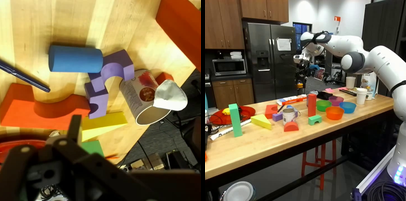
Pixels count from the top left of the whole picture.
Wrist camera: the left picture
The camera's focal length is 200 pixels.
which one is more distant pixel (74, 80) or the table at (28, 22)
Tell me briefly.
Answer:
Pixel (74, 80), by depth.
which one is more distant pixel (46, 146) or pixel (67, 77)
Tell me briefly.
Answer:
Pixel (67, 77), by depth.
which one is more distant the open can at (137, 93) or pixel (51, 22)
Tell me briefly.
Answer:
The open can at (137, 93), by depth.
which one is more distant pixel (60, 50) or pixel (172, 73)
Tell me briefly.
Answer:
Pixel (172, 73), by depth.
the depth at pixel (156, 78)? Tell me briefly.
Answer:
17.8 in, roughly.
